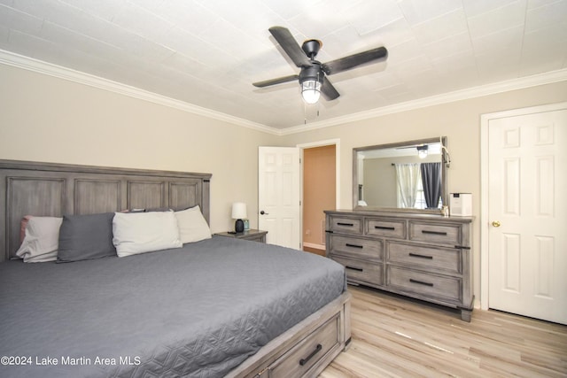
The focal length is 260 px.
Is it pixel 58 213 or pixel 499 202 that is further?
pixel 499 202

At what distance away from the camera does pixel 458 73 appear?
2568mm

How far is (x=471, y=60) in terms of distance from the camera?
2.33m

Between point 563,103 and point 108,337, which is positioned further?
point 563,103

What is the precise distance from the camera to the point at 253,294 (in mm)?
1455

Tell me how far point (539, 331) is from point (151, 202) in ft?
13.7

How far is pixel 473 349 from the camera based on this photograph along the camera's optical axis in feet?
7.07

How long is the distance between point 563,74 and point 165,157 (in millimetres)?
4327

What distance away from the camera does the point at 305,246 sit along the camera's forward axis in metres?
5.92

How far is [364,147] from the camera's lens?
3787 millimetres

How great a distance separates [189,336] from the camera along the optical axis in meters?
1.09

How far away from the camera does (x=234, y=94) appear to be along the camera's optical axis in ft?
10.2

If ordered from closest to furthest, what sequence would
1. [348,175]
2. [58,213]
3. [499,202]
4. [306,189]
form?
[58,213]
[499,202]
[348,175]
[306,189]

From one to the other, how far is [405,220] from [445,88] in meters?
1.59

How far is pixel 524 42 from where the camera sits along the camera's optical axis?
203cm

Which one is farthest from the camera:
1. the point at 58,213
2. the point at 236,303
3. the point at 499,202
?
the point at 499,202

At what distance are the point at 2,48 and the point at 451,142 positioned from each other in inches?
178

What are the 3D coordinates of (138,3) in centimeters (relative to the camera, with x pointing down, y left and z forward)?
(-118, 92, 163)

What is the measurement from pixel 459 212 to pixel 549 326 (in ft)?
4.26

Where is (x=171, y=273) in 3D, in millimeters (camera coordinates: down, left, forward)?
(581, 773, 1773)

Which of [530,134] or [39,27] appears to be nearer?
[39,27]

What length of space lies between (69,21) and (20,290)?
1.79m

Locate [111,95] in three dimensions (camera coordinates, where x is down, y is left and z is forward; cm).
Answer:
(-102, 187, 279)
